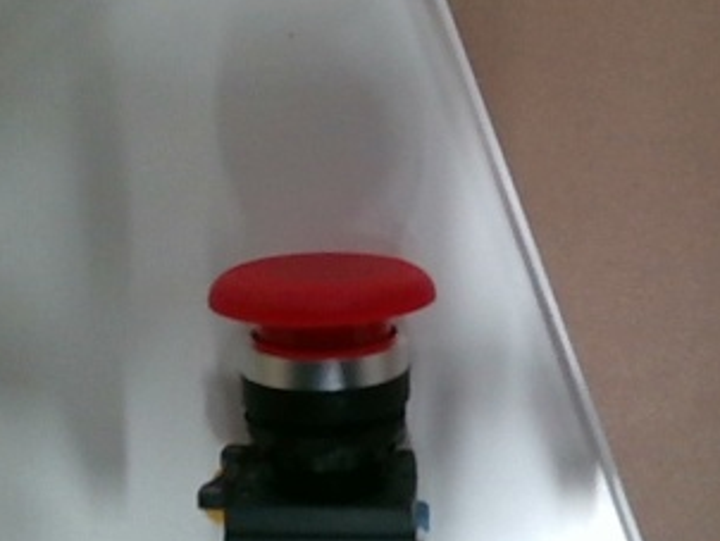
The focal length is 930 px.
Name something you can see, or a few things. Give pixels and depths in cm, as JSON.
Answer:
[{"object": "button", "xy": [318, 475], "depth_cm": 16.1}]

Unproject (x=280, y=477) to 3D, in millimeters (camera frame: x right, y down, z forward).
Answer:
(-14, 37, 166)

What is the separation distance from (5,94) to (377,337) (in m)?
0.090

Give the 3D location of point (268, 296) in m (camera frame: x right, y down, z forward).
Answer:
(-0.015, 0.004, 0.158)

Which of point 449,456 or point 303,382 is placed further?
point 449,456

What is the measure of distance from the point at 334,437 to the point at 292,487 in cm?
1.4

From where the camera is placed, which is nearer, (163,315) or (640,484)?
(163,315)

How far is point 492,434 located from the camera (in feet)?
0.607

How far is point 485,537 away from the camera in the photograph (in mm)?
187

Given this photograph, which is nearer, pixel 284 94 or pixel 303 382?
pixel 303 382

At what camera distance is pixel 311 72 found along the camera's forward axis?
0.589ft

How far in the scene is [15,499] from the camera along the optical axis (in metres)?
0.197

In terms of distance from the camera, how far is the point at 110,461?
19.4cm

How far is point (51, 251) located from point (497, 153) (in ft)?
0.560

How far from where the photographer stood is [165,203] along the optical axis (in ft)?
0.610

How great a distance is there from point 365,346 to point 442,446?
0.123 feet

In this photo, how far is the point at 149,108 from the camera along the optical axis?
7.25 inches

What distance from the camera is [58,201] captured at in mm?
189
